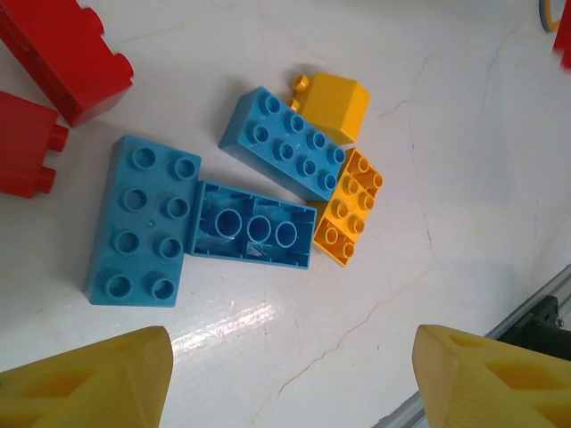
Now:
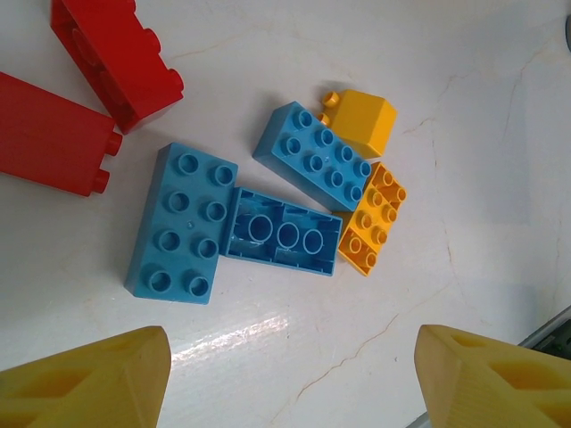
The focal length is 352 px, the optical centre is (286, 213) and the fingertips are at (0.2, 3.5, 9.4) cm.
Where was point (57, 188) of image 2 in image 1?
out of view
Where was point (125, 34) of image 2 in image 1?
[61, 14]
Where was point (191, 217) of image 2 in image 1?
[150, 215]
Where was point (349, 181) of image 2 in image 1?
[322, 169]
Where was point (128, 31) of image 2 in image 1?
[64, 11]
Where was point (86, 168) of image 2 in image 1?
[27, 166]
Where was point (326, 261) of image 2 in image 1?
[302, 254]
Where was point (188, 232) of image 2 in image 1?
[148, 231]
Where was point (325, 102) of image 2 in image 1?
[295, 87]
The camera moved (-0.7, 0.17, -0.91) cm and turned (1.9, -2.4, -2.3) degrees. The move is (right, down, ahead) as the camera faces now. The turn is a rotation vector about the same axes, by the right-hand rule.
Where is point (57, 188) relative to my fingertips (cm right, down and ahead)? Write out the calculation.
Match in image 1: out of view, so can't triangulate
Estimated depth ≈ 12.3 cm
Right of the camera = (x − centre x) × depth ÷ focal length = (57 − 286) × 12.3 ÷ 352 = -8.0 cm
Down from the camera = (y − centre y) × depth ÷ focal length = (188 − 213) × 12.3 ÷ 352 = -0.9 cm
From the fingertips = (right, down, depth) − fingertips = (-8.0, -0.9, 12.3) − (0.2, 3.5, 9.4) = (-8.2, -4.4, 2.9) cm
Between the fingers? no
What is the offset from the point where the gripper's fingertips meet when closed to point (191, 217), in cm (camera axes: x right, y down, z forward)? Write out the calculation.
Match in image 1: (150, 215)
Lens distortion: small
Without the rotation = (150, 215) rotated by (-1.9, 2.4, 2.3) degrees = (166, 221)
Shift in x = 166 − 191 = -25 px
Pixels from centre = 166 − 286 = -120 px
Depth = (focal length × move right − pixels from centre × move ahead) ÷ shift = (352 × (-0.7) − (-120) × (-0.91)) ÷ (-25) = (-246.4 − 109.2) ÷ (-25) = -355.6 ÷ (-25) = 14.2 cm
Right of the camera = (x − centre x) × depth ÷ focal length = (191 − 286) × 14.2 ÷ 352 = -3.8 cm
Down from the camera = (y − centre y) × depth ÷ focal length = (217 − 213) × 14.2 ÷ 352 = 0.2 cm
From the fingertips = (right, down, depth) − fingertips = (-3.8, 0.2, 14.2) − (0.2, 3.5, 9.4) = (-4.0, -3.3, 4.8) cm
Between the fingers? no
